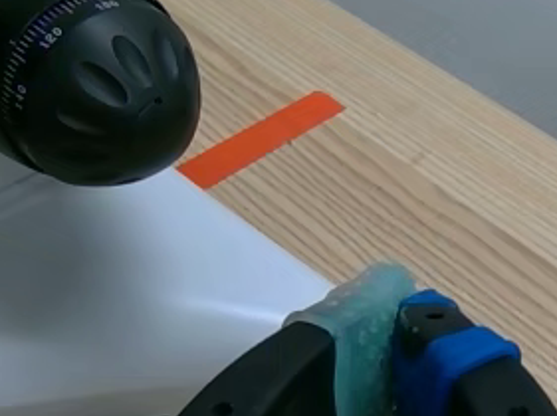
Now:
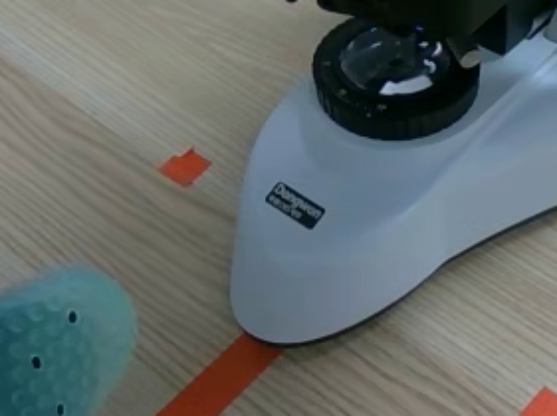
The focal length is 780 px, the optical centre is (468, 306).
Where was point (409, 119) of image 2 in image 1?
out of view
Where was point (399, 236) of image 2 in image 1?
out of view
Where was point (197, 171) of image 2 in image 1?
out of view
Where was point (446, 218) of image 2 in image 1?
out of view
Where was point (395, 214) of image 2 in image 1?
out of view
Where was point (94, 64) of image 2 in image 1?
out of view
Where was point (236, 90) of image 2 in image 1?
out of view
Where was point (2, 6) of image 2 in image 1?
out of view
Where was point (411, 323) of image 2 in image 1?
out of view
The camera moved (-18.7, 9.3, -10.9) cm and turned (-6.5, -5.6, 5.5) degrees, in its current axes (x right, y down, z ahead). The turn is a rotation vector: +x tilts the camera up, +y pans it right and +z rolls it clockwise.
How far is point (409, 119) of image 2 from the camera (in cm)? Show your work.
Same point in image 1: out of view, so can't triangulate
Estimated depth ≈ 28.9 cm
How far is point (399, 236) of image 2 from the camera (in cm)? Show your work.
Same point in image 1: out of view, so can't triangulate
Estimated depth ≈ 29.9 cm
